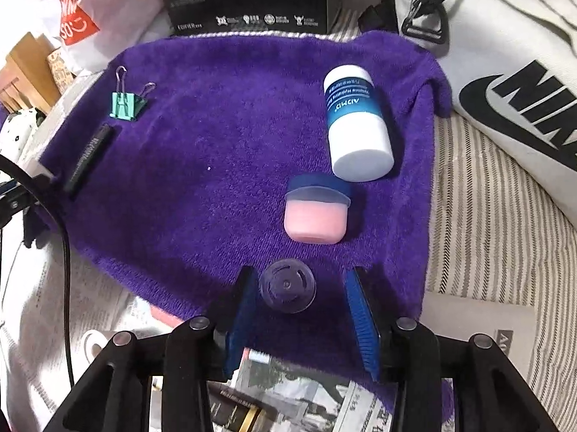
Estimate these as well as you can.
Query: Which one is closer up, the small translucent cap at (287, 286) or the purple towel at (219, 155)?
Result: The small translucent cap
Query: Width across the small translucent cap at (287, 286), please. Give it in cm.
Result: 2.7 centimetres
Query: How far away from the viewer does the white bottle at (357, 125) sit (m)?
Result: 0.137 metres
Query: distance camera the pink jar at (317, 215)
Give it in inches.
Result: 5.3 inches
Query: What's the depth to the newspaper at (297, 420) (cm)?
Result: 11.0 centimetres
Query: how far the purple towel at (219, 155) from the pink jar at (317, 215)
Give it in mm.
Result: 88 millimetres
